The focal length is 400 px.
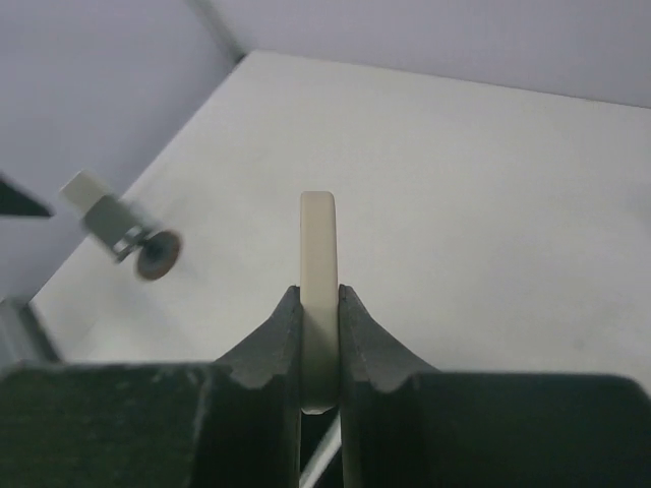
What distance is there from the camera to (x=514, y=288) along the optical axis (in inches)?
16.18

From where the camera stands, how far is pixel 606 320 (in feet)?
1.191

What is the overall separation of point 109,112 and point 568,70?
2.662 ft

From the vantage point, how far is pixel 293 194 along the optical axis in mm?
615

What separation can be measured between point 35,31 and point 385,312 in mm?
757

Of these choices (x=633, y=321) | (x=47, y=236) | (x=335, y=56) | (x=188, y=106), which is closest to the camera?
(x=633, y=321)

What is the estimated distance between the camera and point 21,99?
700mm

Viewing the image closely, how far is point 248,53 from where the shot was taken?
0.920 meters

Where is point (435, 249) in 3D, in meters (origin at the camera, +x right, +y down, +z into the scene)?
(0.129, 0.000, 0.470)

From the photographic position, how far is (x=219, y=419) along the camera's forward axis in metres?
0.041

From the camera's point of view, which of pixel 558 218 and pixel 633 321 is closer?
pixel 633 321

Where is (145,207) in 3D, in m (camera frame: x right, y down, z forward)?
(-0.349, -0.080, 0.764)

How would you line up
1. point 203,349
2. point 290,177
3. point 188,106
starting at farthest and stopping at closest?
point 188,106 > point 290,177 > point 203,349

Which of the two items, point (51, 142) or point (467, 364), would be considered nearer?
point (467, 364)

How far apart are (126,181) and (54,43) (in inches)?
11.28

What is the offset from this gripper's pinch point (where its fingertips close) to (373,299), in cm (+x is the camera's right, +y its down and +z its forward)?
(5.7, 4.2, 32.1)

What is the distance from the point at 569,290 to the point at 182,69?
2.834 ft

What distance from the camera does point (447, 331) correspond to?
417 mm

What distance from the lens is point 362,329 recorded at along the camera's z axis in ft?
0.329

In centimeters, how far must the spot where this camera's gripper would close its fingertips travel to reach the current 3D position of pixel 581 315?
33.4

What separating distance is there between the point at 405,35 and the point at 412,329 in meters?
0.436

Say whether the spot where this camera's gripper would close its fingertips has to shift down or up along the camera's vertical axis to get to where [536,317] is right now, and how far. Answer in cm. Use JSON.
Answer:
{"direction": "down", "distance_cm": 5.0}

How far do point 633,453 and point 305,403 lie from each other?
0.305 ft

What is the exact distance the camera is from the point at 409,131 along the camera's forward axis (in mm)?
582

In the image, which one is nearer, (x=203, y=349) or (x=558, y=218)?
(x=558, y=218)

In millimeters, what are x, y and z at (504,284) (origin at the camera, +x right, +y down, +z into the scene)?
(187, 37, 418)

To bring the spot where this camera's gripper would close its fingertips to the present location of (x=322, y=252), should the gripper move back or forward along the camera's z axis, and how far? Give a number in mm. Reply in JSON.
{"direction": "back", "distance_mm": 21}
